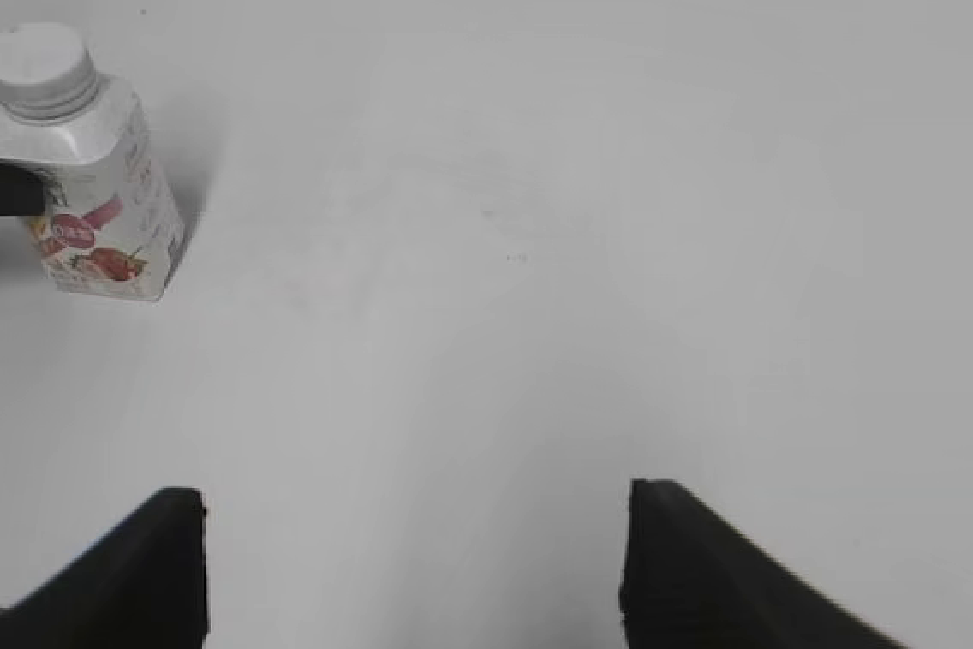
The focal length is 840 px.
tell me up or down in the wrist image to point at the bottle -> Up
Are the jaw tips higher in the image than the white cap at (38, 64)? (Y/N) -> N
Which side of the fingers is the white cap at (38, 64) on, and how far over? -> Left by 14.5 centimetres
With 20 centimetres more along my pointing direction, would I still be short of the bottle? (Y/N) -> Y
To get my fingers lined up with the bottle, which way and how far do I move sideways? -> Left by 13.9 centimetres
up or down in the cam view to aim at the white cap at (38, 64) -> Up
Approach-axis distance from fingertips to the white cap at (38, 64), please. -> 25.8 centimetres
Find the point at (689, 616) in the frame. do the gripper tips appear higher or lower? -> Higher
